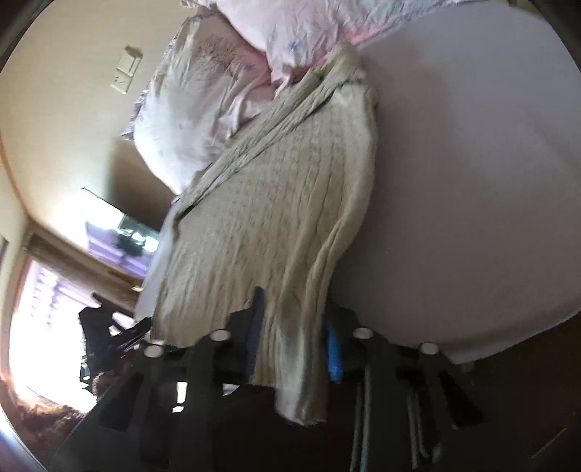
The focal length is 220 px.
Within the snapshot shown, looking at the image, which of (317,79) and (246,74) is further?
(246,74)

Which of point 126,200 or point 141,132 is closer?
point 141,132

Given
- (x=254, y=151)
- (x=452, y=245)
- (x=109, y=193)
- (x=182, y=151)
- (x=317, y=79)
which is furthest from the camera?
(x=109, y=193)

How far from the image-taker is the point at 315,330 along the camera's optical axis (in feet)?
0.328

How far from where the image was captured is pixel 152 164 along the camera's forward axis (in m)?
0.594

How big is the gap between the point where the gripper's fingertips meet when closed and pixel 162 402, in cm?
9.3

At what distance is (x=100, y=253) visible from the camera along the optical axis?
2072 mm

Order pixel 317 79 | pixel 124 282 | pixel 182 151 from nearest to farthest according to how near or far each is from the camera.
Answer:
pixel 317 79 < pixel 182 151 < pixel 124 282

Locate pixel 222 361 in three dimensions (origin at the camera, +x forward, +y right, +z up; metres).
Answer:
(0.070, -0.025, -0.045)

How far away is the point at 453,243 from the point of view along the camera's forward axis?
100 mm

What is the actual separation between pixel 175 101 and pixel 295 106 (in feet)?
1.199

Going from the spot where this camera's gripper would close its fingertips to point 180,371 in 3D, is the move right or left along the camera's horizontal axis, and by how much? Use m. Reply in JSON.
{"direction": "left", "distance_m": 0.042}

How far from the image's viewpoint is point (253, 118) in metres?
0.459

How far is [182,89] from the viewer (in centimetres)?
39.7

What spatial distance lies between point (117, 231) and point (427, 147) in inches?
109.78

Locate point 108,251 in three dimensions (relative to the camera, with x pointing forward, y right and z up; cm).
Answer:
(209.9, -226.0, -18.7)

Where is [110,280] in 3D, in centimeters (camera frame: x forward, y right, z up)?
(209.6, -225.2, -55.7)

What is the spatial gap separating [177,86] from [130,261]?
2.540 meters

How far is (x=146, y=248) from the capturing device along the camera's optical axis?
216.3 cm

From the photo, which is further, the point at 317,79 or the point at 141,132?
the point at 141,132

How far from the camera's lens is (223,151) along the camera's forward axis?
0.528m

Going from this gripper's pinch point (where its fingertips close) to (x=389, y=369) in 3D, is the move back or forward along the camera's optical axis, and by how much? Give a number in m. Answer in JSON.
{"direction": "back", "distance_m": 0.070}

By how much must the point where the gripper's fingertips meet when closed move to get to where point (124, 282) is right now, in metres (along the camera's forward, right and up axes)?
(2.092, -2.088, -0.552)

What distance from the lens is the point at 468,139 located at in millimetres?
108

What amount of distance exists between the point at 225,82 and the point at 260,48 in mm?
109

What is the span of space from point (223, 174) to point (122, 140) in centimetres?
73.3

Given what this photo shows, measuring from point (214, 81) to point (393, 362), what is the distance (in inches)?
21.49
